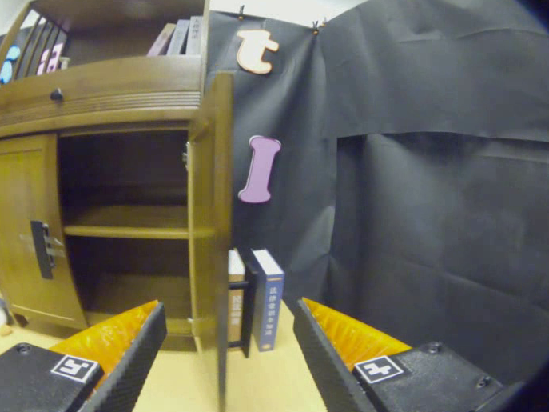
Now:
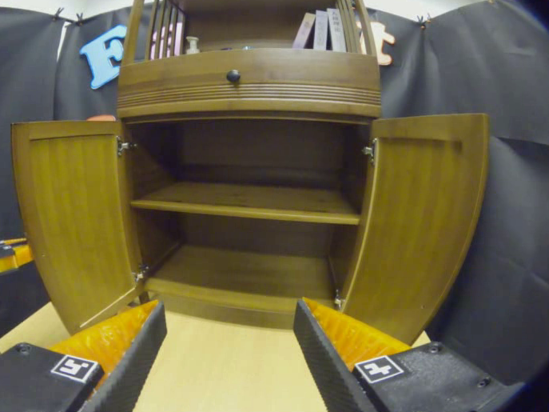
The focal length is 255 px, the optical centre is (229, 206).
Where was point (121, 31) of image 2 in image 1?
[14, 52]
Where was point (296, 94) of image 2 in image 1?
[111, 106]
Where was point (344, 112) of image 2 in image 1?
[159, 118]
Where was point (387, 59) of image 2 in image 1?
[267, 67]
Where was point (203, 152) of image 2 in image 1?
[67, 172]
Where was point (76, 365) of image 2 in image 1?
on the gripper
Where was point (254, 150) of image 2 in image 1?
[115, 168]
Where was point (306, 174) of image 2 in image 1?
[168, 189]
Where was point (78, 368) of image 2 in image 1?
on the gripper
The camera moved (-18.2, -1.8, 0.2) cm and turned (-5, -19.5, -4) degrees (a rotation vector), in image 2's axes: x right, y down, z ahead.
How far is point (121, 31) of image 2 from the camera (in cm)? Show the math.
Same point in image 1: (14, 52)
Lens distortion: too large to triangulate
Depth by eye ≈ 84.0 cm
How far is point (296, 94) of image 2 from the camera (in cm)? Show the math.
Same point in image 1: (111, 106)
Lens distortion: too large to triangulate
Depth by eye ≈ 42.7 cm
